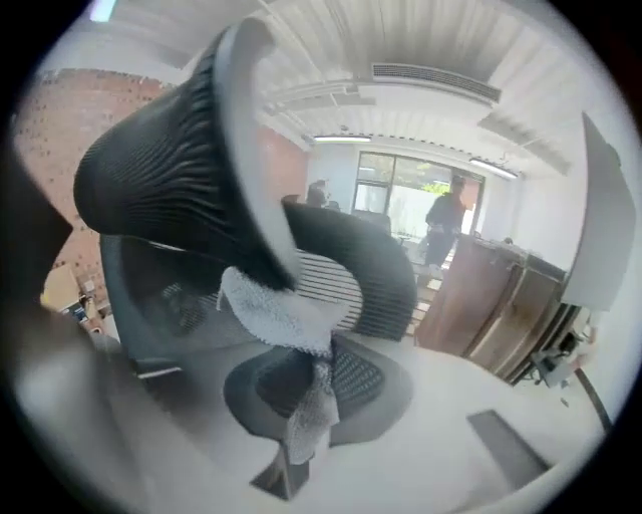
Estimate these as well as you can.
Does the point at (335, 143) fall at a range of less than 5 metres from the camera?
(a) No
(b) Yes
b
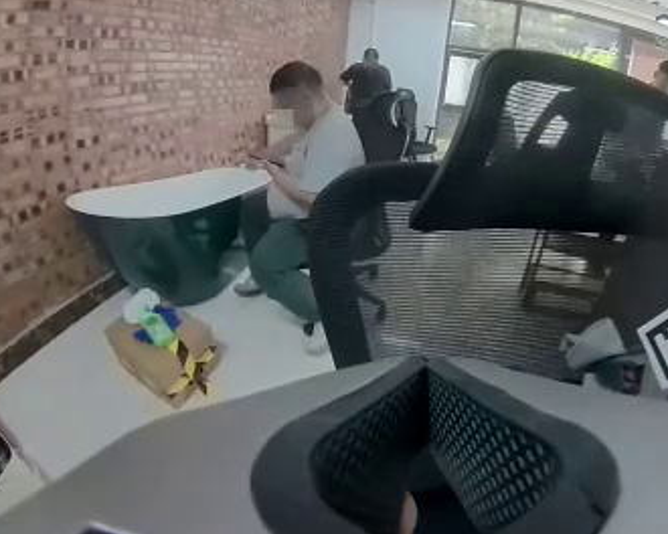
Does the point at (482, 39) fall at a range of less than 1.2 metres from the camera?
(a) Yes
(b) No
b
